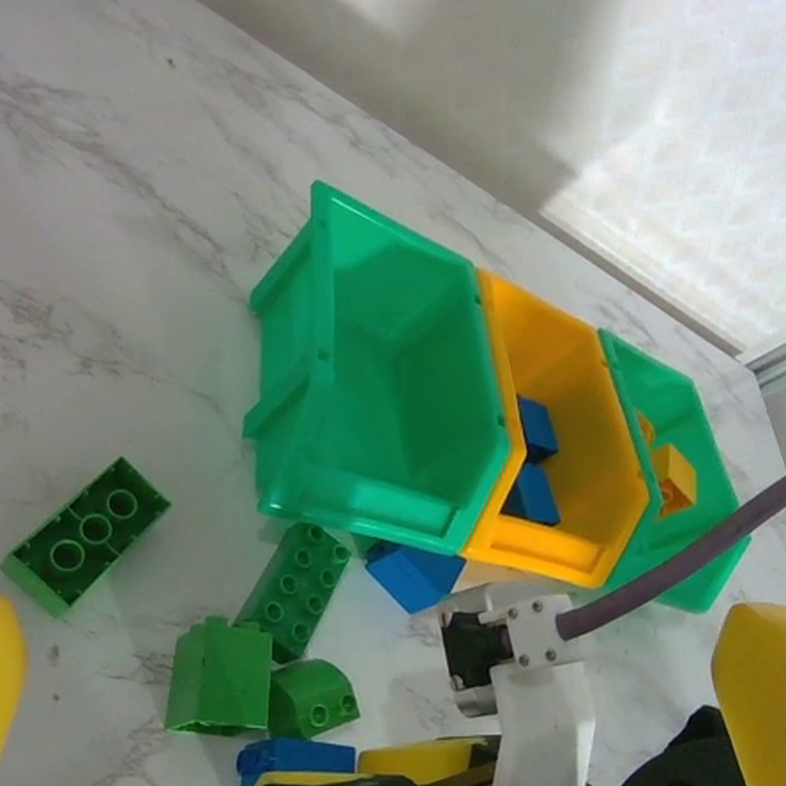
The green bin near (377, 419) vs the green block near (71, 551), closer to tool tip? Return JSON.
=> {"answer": "green block"}
